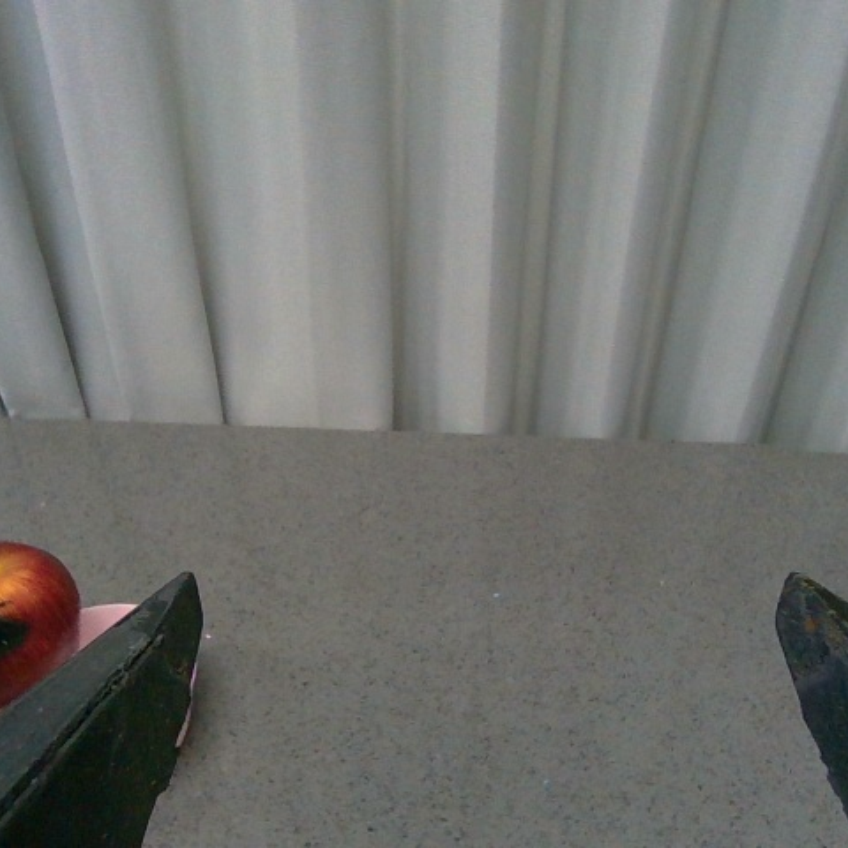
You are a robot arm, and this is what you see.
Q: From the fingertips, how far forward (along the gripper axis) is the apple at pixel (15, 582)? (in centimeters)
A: 17.7
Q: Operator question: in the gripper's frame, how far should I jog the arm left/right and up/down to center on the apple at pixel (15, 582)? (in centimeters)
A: left 20.1, then down 16.0
